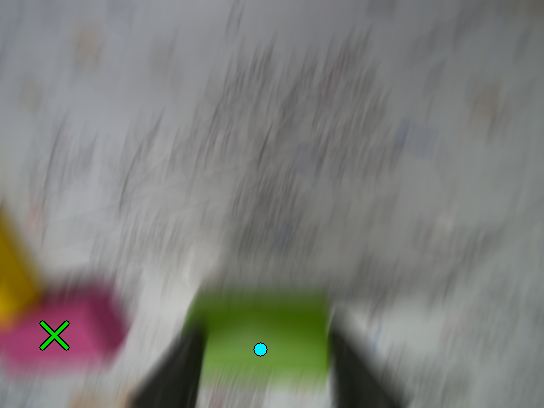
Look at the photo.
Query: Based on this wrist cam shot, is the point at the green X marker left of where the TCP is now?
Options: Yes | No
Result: Yes
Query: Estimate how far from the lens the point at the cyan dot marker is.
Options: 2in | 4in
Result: 4in
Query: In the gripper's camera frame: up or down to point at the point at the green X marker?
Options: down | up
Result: down
